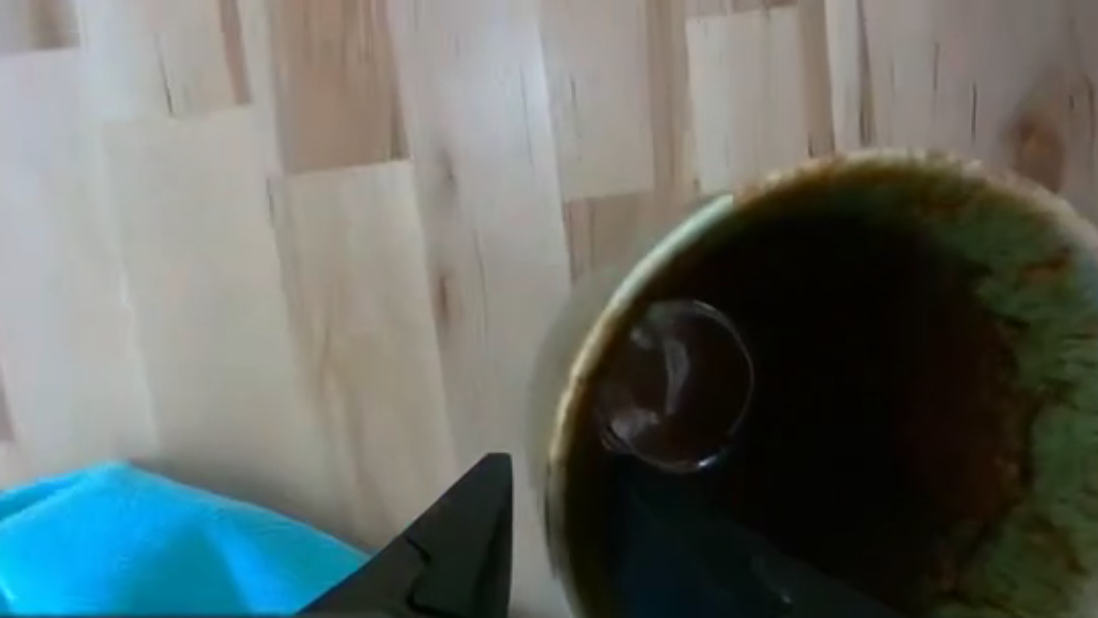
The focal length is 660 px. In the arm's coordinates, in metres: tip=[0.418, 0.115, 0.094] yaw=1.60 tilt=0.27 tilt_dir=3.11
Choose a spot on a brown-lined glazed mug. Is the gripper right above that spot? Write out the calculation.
Brown-lined glazed mug: pixel (937, 304)
Where the gripper would land: (569, 488)
Gap right in the picture ≈ 0.075 m
Gap up in the picture ≈ 0.031 m
Picture right, in the arm's axes = (cos(yaw), sin(yaw)) = (cos(1.60), sin(1.60)) = (-0.029, 1.000)
Picture up, in the arm's axes = (-sin(yaw), cos(yaw)) = (-1.000, -0.029)
Move = gap right · picture right + gap up · picture up = 0.075 · (-0.029, 1.000) + 0.031 · (-1.000, -0.029) = (-0.033, 0.074) m
Target = tip + move = (0.418, 0.115) + (-0.033, 0.074) = (0.385, 0.189) m
Distance to move = √((-0.033)² + 0.074²) = 0.081 m
Lined up (within 0.02 m)? 0.081 ≥ 0.02, so no
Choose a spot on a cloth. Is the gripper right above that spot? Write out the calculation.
Cloth: pixel (103, 541)
Where the gripper would land: (569, 488)
Gap right in the picture ≈ -0.119 m
Gap up in the picture ≈ -0.032 m
Picture right, in the arm's axes = (cos(yaw), sin(yaw)) = (cos(1.60), sin(1.60)) = (-0.029, 1.000)
Picture up, in the arm's axes = (-sin(yaw), cos(yaw)) = (-1.000, -0.029)
Move = gap right · picture right + gap up · picture up = -0.119 · (-0.029, 1.000) + (-0.032) · (-1.000, -0.029) = (0.035, -0.118) m
Target = tip + move = (0.418, 0.115) + (0.035, -0.118) = (0.453, -0.003) m
Distance to move = √(0.035² + (-0.118)²) = 0.123 m
Lined up (within 0.02 m)? 0.123 ≥ 0.02, so no
